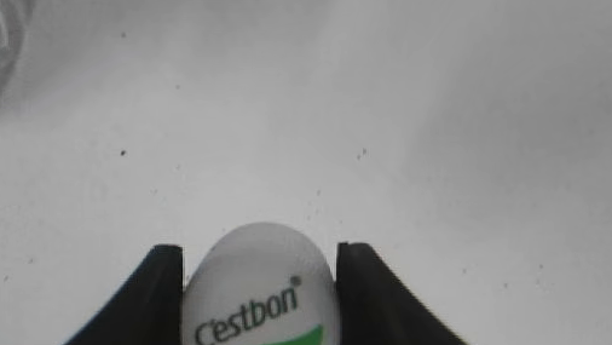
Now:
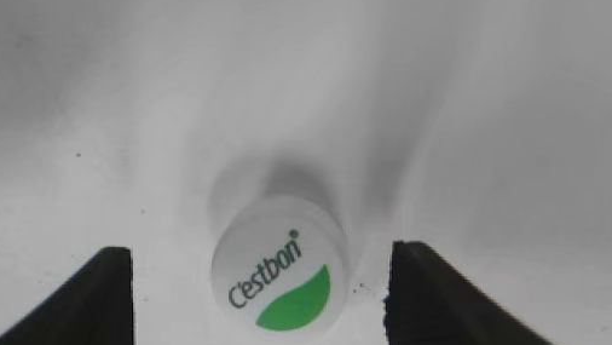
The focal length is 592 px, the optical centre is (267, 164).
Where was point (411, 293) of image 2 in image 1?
on the gripper
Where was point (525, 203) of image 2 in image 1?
[508, 78]
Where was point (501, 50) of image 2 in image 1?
out of view
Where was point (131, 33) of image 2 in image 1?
out of view
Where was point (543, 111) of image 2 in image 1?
out of view
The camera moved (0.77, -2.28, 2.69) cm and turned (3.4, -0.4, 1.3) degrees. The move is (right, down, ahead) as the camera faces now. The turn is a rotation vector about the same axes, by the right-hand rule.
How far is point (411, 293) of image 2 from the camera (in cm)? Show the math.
Same point in image 1: it moves with the camera, so can't triangulate
Estimated depth ≈ 10.3 cm
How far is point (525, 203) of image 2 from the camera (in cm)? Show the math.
Same point in image 1: (508, 78)
Lens distortion: small
Without the rotation = (508, 78) rotated by (-3.4, 0.4, -1.3) degrees = (509, 108)
Shift in y = 108 - 203 = -95 px
Pixels from centre = 108 - 164 = -56 px
Depth = (focal length · move down - pixels from centre · move ahead) / shift = (592 · (-2.28) - (-56) · 2.69) / (-95) = (-1349.76 - (-150.64)) / (-95) = -1199.12 / (-95) = 12.6 cm
